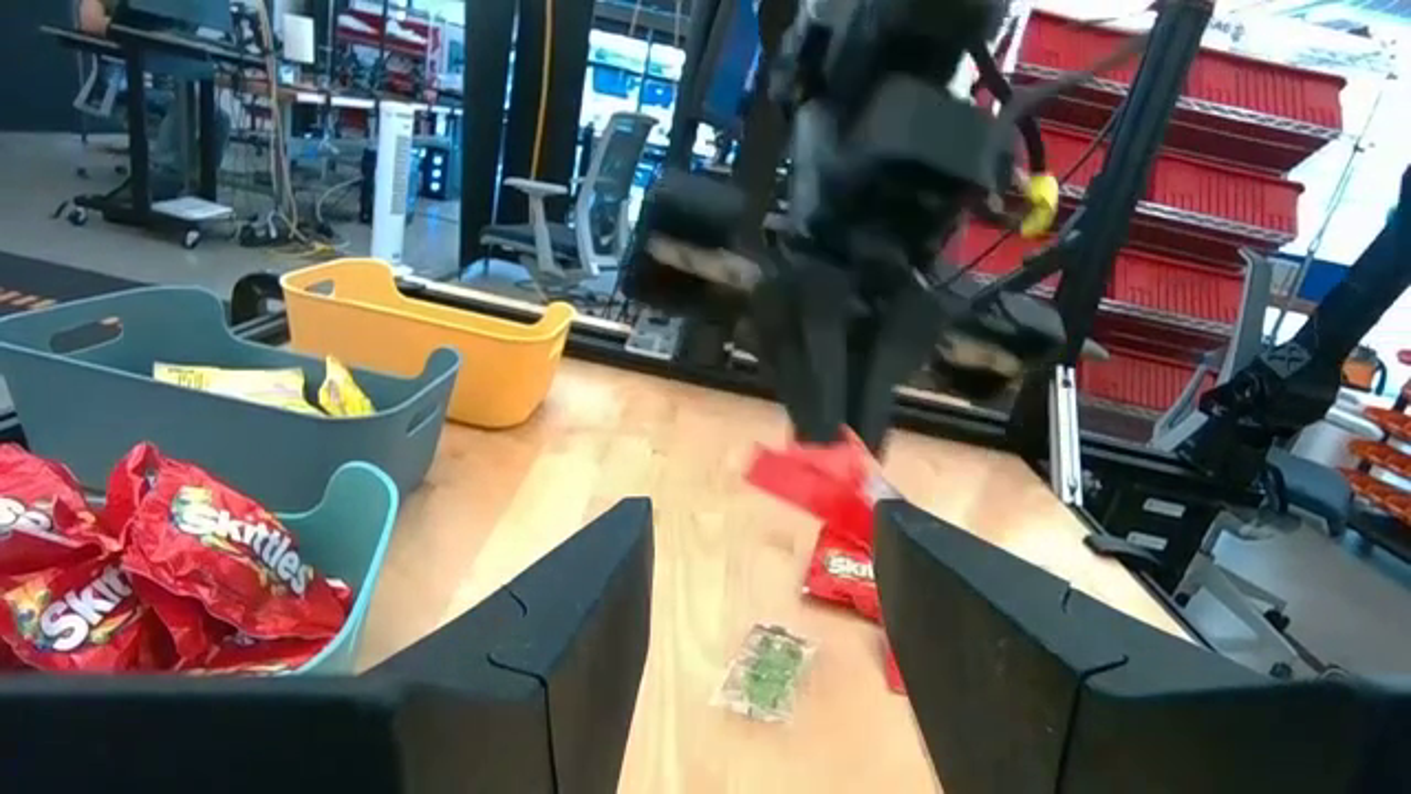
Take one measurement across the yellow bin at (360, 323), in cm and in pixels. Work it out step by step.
True size ≈ 19.3 cm
Edge pixels: (287, 311), (554, 372)
Apparent size = √((554 − 287)² + (372 − 311)²) = 274 px
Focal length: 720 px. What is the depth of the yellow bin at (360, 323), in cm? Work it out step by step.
Depth = focal length × true size ÷ apparent size = 720 × 19.3 ÷ 274 = 50.7 cm
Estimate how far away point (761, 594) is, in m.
0.43
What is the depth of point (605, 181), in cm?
306.8
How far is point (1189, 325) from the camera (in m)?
2.79
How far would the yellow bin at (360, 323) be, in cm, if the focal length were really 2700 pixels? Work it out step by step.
Depth = focal length × true size ÷ apparent size = 2700 × 19.3 ÷ 274 = 190.2 cm
